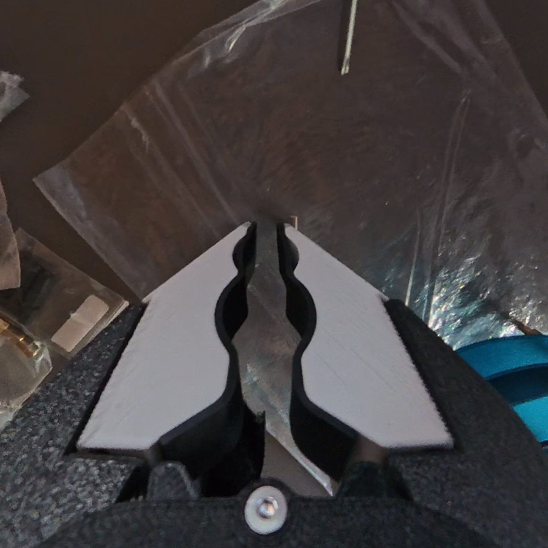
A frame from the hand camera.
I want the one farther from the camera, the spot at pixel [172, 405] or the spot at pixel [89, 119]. The spot at pixel [89, 119].
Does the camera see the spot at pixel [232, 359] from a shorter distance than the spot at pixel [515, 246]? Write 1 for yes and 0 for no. 1
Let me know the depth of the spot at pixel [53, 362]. 17.5 cm.
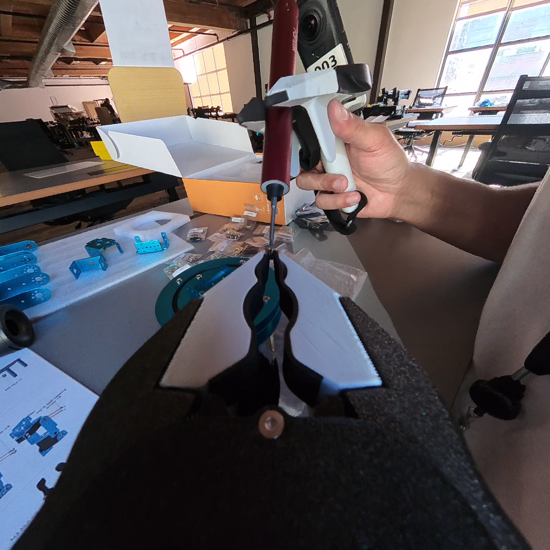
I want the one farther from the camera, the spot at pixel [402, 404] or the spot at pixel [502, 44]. The spot at pixel [502, 44].
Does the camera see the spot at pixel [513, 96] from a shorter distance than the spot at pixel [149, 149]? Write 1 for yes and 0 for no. 0
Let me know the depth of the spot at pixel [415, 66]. 478.9 cm.
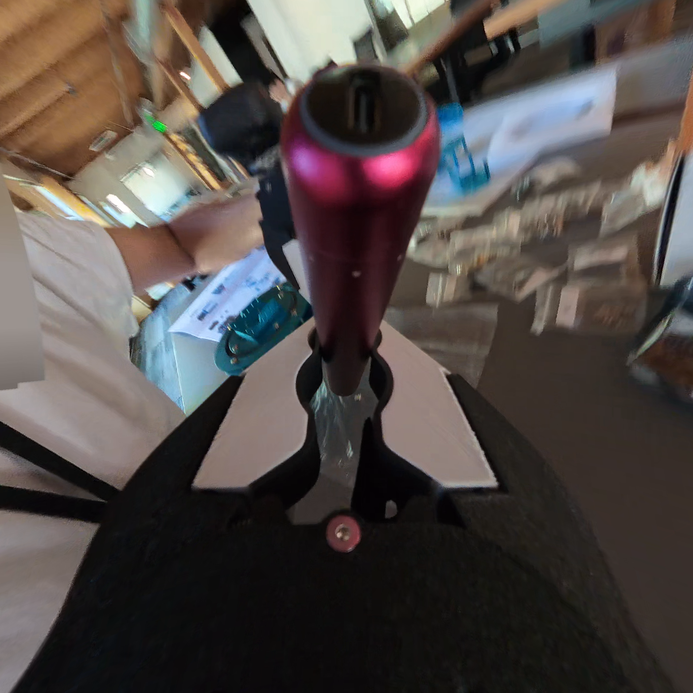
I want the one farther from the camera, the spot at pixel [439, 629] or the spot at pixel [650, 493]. The spot at pixel [650, 493].
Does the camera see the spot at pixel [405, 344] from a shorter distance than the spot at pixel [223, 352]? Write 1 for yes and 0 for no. 1
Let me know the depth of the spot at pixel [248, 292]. 57.7 cm.
